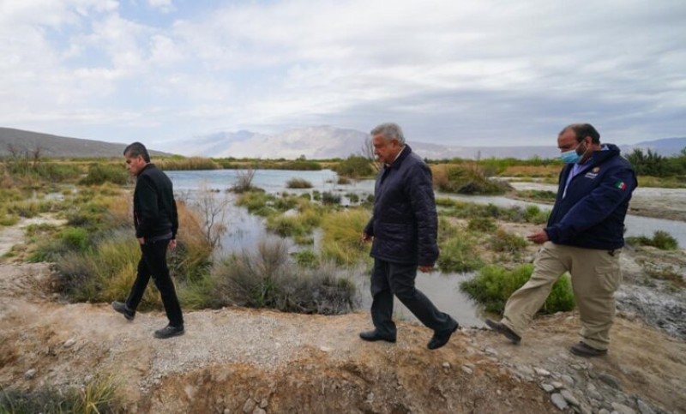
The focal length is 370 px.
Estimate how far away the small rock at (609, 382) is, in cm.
302.5
